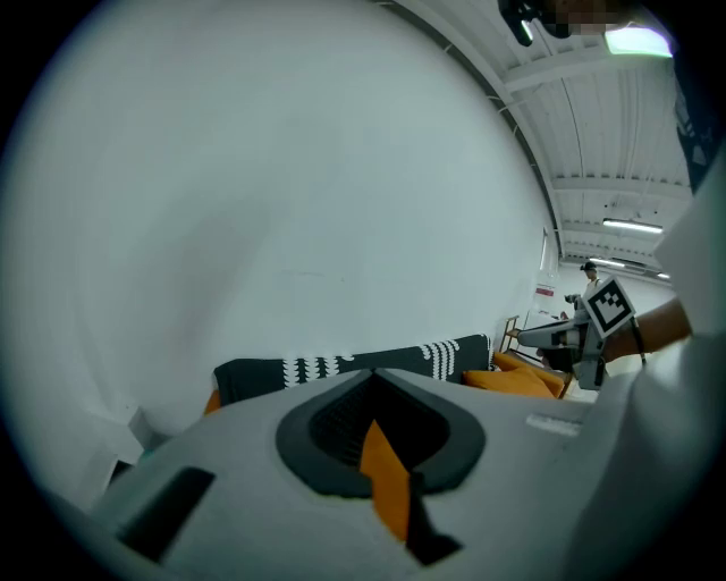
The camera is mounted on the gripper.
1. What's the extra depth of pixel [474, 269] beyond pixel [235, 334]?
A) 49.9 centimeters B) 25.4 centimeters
A
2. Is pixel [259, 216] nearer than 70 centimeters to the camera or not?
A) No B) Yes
B
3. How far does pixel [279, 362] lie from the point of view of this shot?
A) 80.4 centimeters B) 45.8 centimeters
B
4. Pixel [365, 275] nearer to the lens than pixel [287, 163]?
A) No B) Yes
A
